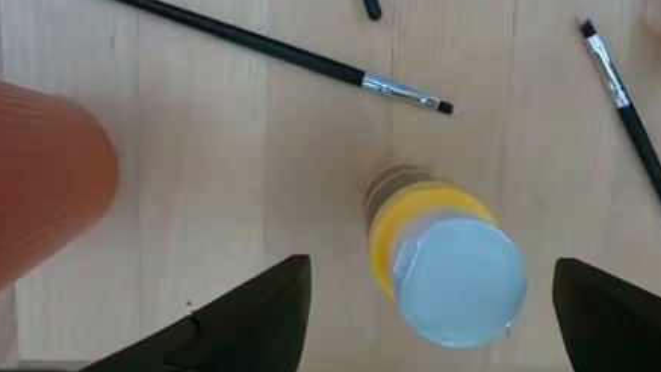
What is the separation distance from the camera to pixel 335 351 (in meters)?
0.201

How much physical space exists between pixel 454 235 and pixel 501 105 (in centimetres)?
11.0

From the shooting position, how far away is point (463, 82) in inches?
7.34

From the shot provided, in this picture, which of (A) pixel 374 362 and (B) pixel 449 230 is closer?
(B) pixel 449 230

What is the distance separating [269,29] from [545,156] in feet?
0.387

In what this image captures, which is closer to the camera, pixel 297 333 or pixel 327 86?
pixel 297 333

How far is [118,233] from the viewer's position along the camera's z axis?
19.7cm

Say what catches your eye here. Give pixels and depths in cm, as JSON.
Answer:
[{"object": "white cap", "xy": [449, 271], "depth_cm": 9.5}]

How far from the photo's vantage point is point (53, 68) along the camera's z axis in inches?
7.48

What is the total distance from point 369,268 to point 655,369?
0.133 metres

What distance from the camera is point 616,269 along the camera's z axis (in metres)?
0.194

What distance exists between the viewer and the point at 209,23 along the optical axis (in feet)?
0.598

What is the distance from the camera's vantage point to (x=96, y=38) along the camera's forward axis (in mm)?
188

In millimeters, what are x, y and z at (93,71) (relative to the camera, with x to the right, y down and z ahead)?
(-86, -42, 190)

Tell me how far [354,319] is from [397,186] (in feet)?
0.233

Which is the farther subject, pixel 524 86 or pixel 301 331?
pixel 524 86

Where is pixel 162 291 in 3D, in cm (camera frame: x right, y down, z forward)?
(-6.5, 4.1, 20.0)

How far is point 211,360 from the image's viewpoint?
6.3 cm
